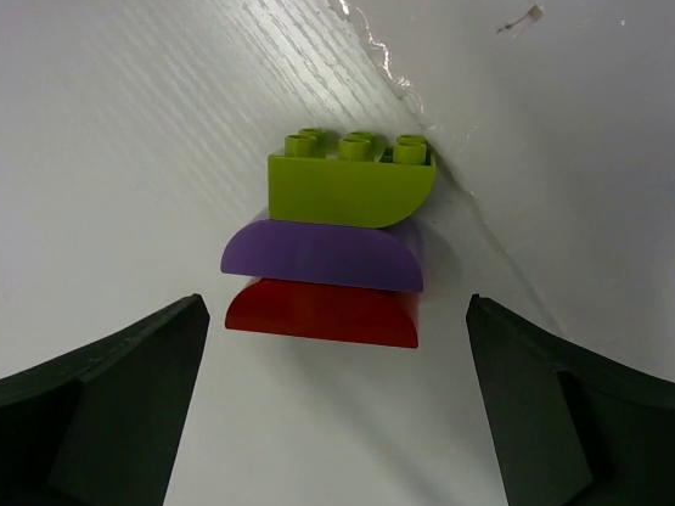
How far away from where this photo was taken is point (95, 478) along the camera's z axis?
90 mm

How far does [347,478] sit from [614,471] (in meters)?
0.166

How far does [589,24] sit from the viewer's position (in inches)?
5.20

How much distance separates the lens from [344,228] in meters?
0.141

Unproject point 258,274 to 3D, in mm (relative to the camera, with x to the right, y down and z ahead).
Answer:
(-25, 7, 150)

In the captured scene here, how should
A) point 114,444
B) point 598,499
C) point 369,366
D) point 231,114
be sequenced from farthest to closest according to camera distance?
point 369,366, point 231,114, point 114,444, point 598,499

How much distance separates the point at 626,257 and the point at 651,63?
0.197 ft

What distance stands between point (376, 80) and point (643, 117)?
0.268 ft

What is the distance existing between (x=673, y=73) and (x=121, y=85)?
0.176 m

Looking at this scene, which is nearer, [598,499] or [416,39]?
[598,499]

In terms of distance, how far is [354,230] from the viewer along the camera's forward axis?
0.462 ft

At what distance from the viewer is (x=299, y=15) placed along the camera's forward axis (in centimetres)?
14.9

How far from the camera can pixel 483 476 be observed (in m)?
0.199

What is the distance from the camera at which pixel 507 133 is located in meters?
0.147

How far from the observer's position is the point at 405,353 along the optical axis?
0.605 feet

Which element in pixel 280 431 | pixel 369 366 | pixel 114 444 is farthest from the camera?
pixel 280 431

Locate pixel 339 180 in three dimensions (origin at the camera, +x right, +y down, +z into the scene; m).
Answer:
(0.001, -0.021, 0.137)

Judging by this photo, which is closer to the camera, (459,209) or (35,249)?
(459,209)

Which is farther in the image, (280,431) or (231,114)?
(280,431)

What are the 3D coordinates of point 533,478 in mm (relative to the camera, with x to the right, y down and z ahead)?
(41, 47, 97)

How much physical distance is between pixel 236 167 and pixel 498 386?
0.112 m

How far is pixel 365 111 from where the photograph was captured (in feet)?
0.510

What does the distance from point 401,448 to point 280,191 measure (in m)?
0.126
